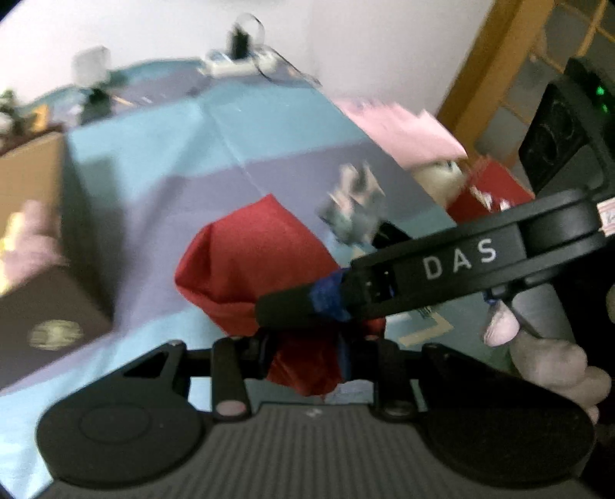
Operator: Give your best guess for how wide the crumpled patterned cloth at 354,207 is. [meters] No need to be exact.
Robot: 0.06 m
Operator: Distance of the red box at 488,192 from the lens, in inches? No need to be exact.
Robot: 26 in
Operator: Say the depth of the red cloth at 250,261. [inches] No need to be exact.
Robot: 6 in
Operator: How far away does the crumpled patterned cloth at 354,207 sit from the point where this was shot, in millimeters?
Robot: 297 mm
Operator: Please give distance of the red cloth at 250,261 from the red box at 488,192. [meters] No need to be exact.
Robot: 0.73 m
